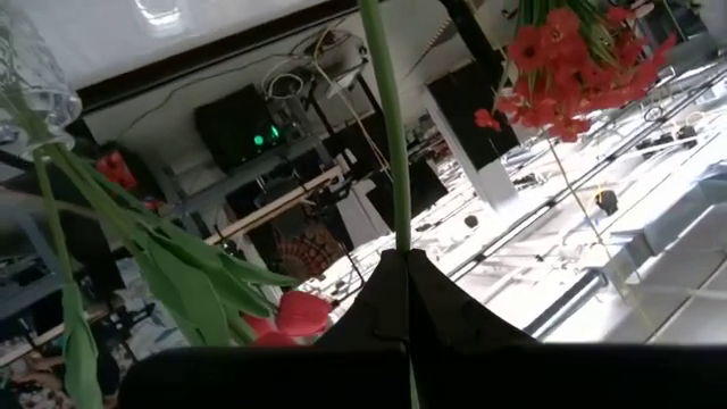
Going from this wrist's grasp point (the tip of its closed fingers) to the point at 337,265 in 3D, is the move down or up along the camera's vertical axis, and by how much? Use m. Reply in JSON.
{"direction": "down", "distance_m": 0.555}

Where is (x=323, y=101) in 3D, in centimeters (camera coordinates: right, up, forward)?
(-44.3, 100.1, 348.9)

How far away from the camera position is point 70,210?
9.861 ft

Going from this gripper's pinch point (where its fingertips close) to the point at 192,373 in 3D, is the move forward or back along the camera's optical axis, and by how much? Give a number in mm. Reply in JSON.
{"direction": "back", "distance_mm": 74}

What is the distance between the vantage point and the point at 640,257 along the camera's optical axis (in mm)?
3669

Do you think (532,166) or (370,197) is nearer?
(370,197)

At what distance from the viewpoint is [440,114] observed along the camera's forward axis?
443.7 cm

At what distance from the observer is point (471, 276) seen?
427.3cm

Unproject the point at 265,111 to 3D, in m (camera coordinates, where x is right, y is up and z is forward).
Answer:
(-0.779, 0.707, 2.727)

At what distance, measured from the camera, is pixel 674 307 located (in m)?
3.174

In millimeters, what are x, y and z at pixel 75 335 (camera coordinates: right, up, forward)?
(-184, -81, 226)

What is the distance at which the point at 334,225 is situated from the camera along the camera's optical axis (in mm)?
3394

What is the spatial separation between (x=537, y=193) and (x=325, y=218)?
2.778 metres

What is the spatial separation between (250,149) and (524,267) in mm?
3060

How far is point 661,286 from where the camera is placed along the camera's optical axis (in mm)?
3322

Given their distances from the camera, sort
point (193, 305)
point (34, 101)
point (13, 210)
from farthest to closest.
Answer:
point (13, 210), point (34, 101), point (193, 305)

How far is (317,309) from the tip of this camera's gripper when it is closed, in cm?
21.1

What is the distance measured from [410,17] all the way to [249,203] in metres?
2.078

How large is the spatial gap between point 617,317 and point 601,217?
119.4 cm

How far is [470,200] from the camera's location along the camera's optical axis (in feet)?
14.768

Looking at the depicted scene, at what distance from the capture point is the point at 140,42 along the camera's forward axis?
35.5 centimetres

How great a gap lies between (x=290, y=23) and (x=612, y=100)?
1.231 ft

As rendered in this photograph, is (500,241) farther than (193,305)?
Yes

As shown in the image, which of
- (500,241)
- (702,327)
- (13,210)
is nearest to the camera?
(13,210)

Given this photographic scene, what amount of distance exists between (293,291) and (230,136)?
2571 mm

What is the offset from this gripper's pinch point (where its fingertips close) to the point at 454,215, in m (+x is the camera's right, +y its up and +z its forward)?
(1.024, -0.087, 4.334)

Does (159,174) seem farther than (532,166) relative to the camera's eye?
No
